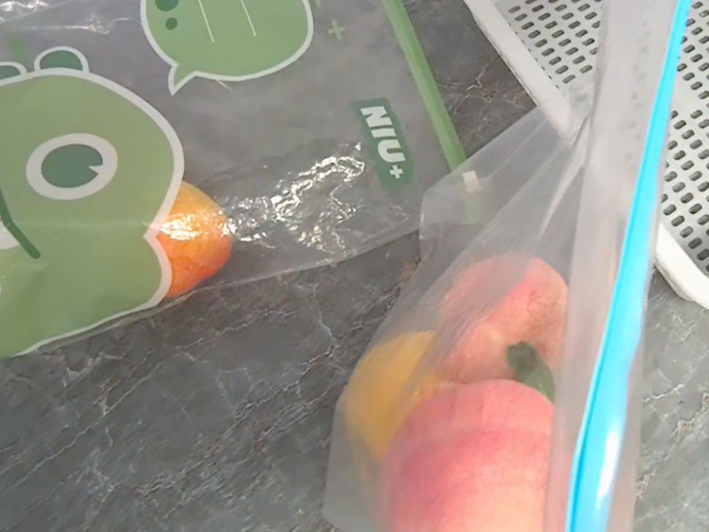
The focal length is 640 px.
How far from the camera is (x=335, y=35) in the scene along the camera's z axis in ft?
1.626

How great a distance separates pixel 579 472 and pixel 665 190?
0.378 metres

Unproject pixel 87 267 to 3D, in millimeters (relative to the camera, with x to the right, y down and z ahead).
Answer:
(-139, 1, 414)

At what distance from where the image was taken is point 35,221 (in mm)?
417

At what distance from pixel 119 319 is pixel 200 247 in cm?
6.1

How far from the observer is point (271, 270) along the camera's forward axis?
1.521ft

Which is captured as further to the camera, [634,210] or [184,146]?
[184,146]

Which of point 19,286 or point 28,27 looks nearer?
point 19,286

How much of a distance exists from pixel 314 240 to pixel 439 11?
20.6cm

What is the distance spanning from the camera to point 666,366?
0.371 metres

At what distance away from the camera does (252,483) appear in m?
0.414

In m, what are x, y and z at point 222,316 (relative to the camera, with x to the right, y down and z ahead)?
(-0.078, 0.031, 0.459)

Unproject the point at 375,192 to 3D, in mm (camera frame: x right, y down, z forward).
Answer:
(19, -48, 461)

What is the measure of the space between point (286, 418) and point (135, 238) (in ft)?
0.428

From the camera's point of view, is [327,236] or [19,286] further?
[327,236]

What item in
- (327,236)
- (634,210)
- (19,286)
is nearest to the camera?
(634,210)

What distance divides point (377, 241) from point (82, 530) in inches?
9.04

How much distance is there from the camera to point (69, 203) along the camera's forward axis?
419 mm

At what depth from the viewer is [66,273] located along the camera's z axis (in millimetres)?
413

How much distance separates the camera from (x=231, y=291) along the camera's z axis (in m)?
0.465

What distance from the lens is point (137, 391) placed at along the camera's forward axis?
1.488ft

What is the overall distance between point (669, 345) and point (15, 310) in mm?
374

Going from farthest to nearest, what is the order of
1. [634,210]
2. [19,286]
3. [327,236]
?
[327,236] → [19,286] → [634,210]
